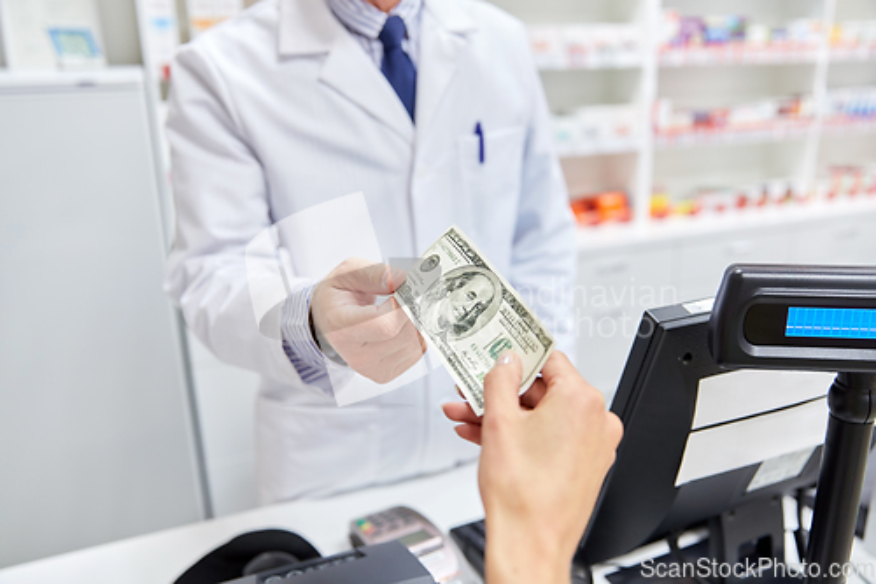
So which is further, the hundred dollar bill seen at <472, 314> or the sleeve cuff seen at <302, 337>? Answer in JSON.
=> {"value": "sleeve cuff"}
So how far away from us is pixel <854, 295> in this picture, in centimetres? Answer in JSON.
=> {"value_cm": 50.5}
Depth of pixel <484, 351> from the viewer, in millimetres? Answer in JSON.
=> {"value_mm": 620}
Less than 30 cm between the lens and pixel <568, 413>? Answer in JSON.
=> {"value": false}
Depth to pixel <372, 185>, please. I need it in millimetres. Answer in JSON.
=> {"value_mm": 969}
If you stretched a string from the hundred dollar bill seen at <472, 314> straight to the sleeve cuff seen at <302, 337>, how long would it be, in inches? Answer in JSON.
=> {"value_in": 6.6}
